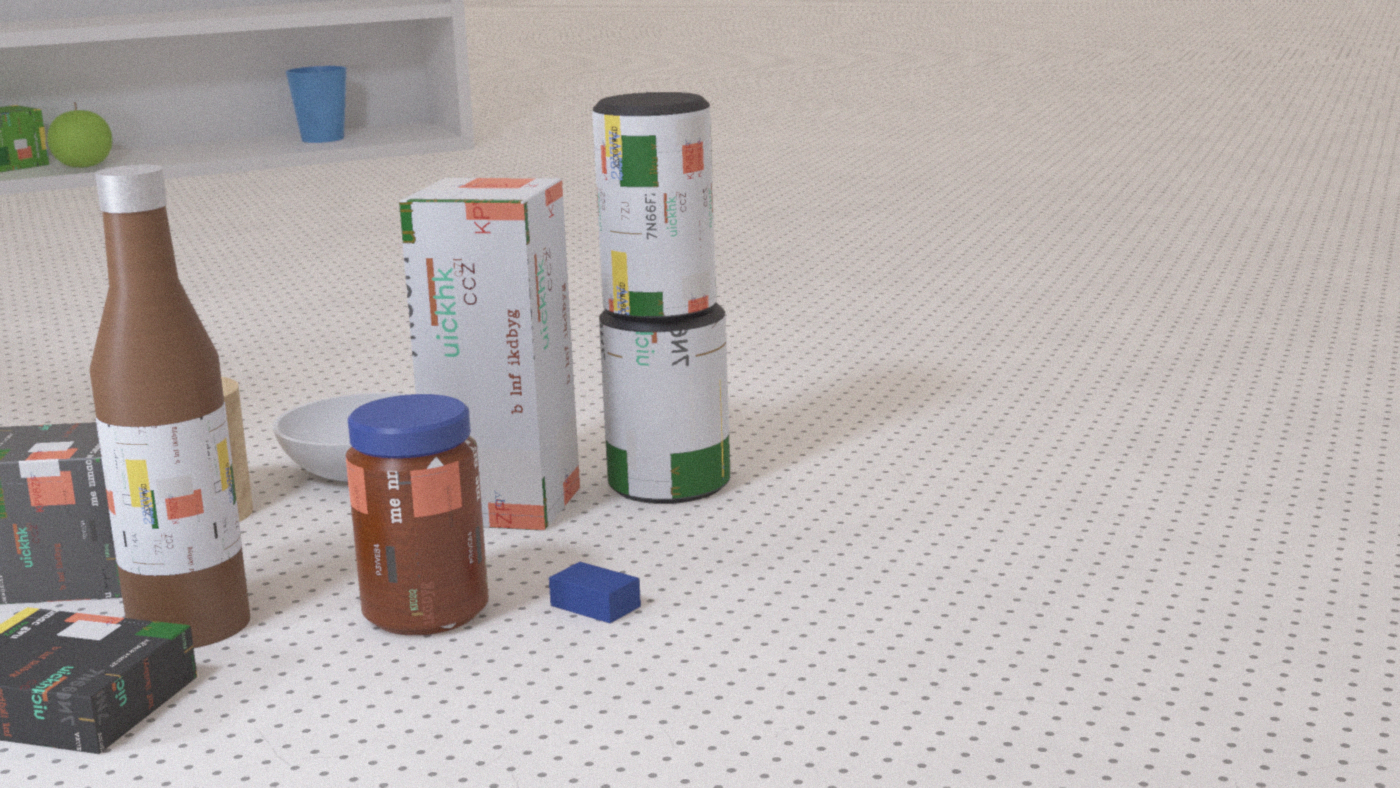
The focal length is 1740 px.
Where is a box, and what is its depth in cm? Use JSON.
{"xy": [86, 676], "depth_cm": 76.4}
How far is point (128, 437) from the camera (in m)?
0.82
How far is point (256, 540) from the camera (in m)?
0.99
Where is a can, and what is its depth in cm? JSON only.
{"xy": [655, 205], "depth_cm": 96.1}
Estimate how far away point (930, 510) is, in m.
0.99
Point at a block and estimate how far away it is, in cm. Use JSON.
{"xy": [595, 592], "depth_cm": 86.3}
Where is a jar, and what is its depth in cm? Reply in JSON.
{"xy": [416, 514], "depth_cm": 83.3}
